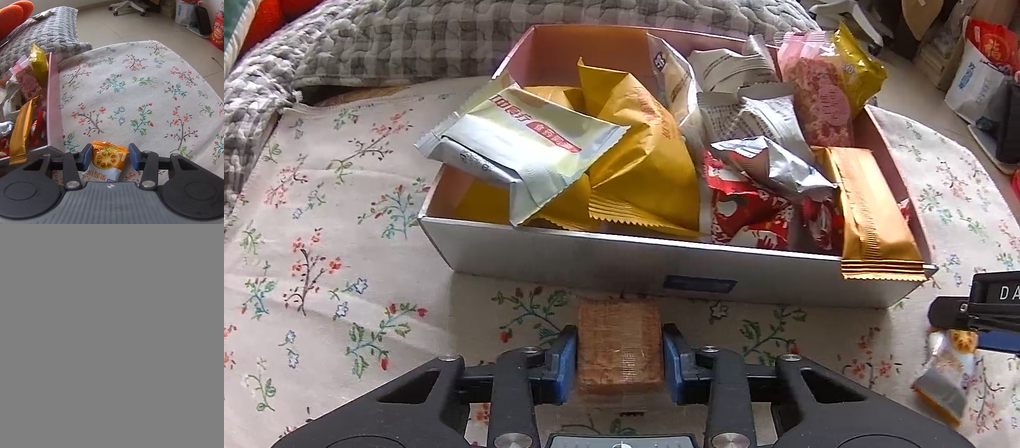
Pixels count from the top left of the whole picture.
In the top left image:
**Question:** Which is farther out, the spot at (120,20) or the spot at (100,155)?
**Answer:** The spot at (120,20) sits farther back.

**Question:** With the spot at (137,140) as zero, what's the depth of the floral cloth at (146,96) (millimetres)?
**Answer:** 34 mm, approximately.

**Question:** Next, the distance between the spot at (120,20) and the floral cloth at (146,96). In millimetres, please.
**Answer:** 1308 mm

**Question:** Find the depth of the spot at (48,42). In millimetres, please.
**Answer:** Approximately 242 mm.

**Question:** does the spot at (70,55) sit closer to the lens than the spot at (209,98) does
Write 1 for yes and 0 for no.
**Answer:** 0

